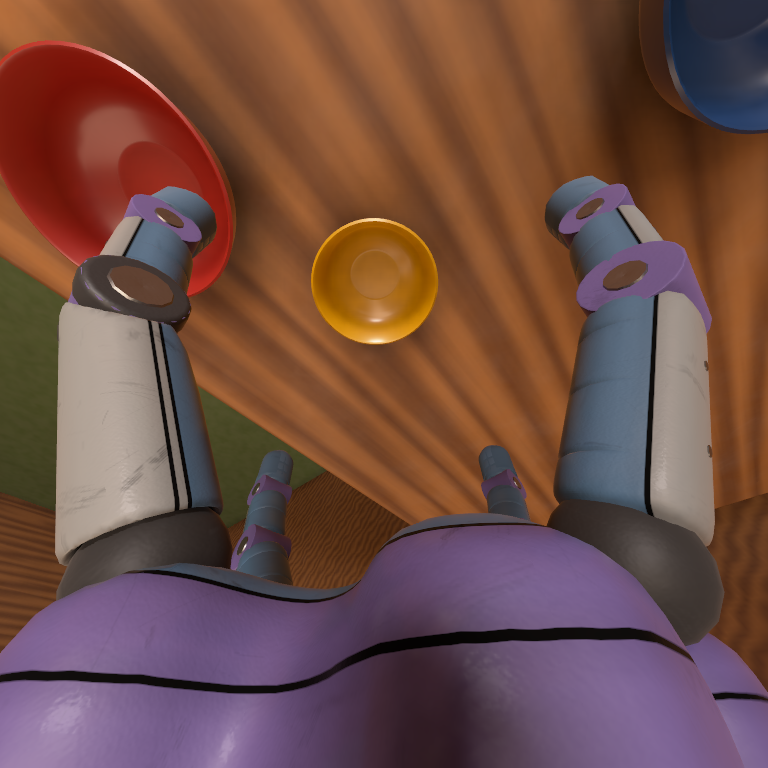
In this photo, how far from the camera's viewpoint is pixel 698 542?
4.5 centimetres

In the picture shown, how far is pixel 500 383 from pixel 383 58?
0.869ft

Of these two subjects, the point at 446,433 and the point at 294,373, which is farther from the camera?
the point at 446,433

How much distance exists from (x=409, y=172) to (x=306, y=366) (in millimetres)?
183

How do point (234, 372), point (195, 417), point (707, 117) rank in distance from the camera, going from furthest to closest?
point (234, 372) → point (707, 117) → point (195, 417)

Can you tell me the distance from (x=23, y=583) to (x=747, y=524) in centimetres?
296.8

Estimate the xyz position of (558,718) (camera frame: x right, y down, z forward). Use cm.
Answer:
(1.2, 2.3, 2.1)

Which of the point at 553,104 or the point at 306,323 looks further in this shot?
the point at 306,323

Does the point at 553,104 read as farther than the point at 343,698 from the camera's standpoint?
Yes

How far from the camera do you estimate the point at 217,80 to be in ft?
0.578

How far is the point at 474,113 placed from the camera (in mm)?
187

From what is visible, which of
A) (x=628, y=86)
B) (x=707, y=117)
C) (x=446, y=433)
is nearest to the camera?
(x=707, y=117)

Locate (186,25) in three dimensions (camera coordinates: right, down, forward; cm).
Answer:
(-10.7, -19.5, 16.3)

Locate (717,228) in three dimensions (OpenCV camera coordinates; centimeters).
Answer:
(25.5, -11.9, 22.9)

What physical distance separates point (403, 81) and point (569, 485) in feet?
0.768

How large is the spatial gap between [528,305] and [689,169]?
0.128 meters

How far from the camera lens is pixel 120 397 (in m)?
0.055

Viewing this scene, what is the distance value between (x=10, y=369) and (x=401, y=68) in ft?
6.160

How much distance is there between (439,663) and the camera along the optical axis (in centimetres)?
2.3

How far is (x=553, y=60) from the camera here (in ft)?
0.570

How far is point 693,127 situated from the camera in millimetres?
193

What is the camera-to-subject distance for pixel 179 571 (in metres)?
0.043

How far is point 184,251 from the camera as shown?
0.094m
